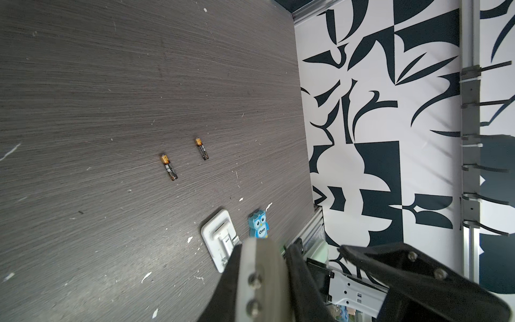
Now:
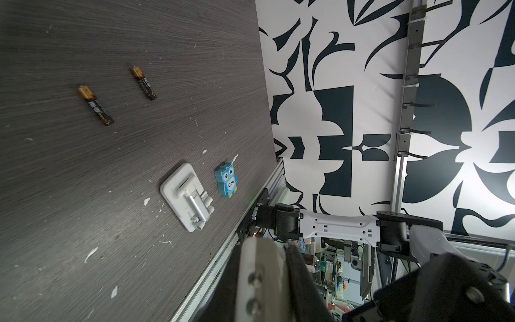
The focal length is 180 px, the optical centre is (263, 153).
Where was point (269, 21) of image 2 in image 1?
[311, 83]
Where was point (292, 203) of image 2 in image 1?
[330, 259]
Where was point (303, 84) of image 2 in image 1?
[343, 137]
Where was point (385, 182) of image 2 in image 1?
[451, 256]
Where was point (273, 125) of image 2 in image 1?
[312, 174]
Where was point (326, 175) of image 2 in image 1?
[371, 233]
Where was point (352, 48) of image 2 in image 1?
[395, 105]
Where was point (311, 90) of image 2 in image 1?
[352, 143]
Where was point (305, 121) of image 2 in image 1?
[346, 172]
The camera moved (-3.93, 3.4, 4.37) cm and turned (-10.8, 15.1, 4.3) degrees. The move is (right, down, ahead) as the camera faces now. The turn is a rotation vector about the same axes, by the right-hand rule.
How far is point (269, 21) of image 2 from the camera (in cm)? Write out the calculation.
Match in image 1: (311, 83)
Lens distortion: small, but non-square pixels can throw off triangulation
Estimated depth ≈ 63.5 cm
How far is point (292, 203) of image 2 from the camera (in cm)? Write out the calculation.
Match in image 1: (330, 259)
Lens distortion: small, but non-square pixels can throw off triangulation
Estimated depth ≈ 89.1 cm
